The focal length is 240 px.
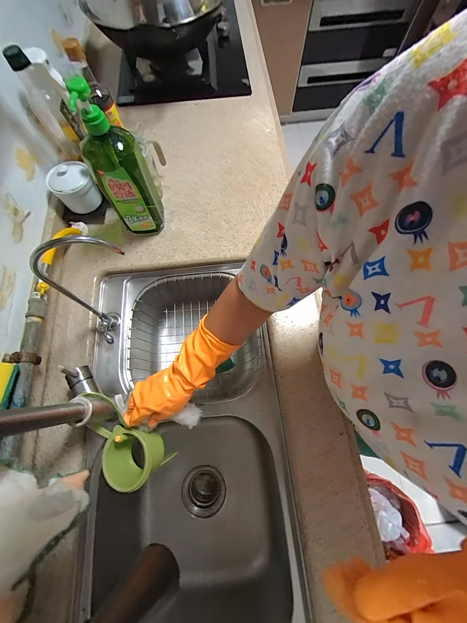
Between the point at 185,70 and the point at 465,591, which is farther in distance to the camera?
the point at 185,70

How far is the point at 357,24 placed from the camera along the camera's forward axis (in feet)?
4.330

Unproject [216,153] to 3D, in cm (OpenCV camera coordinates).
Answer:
(-4.7, -44.1, 66.0)

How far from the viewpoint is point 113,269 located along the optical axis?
0.552 meters

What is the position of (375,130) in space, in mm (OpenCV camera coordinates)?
(85, -109, 141)

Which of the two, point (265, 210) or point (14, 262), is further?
point (265, 210)

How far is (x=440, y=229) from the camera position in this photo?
0.139m

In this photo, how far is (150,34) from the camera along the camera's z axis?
58.2 centimetres

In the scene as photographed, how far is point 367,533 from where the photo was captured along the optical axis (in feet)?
1.253

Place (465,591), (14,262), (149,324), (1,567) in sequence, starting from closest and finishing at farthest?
(1,567), (465,591), (14,262), (149,324)

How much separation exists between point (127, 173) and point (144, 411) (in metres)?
0.416

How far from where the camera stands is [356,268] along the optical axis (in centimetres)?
19.4

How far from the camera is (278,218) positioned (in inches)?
9.67

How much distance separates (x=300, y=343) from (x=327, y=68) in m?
1.879

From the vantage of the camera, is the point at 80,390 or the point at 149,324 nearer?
the point at 80,390

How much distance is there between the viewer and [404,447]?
0.618 feet

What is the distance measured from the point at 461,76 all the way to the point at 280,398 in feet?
1.482

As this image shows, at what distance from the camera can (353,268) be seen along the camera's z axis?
195 millimetres

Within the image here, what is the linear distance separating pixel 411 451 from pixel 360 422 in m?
0.040

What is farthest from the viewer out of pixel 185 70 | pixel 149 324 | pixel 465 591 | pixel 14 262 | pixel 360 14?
pixel 360 14

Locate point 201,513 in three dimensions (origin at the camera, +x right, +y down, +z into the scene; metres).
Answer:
(-0.077, 0.491, 0.575)

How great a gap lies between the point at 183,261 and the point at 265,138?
461mm

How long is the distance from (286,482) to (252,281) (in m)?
0.365
